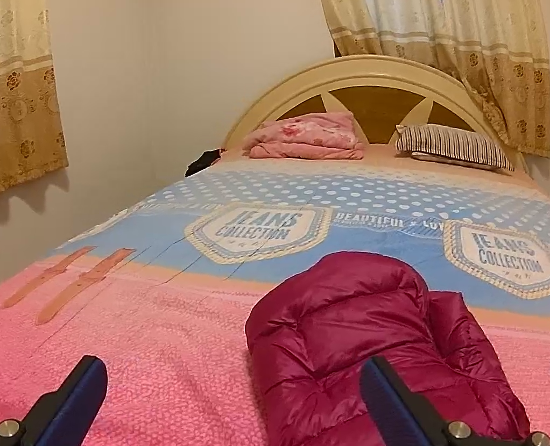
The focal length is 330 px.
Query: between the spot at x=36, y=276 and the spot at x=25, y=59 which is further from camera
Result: The spot at x=25, y=59.
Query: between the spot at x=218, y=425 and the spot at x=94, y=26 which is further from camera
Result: The spot at x=94, y=26.
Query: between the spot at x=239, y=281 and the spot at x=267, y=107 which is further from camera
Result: The spot at x=267, y=107.
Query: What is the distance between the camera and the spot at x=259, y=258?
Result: About 60.7 cm.
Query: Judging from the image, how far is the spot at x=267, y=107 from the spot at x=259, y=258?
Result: About 156.9 cm.
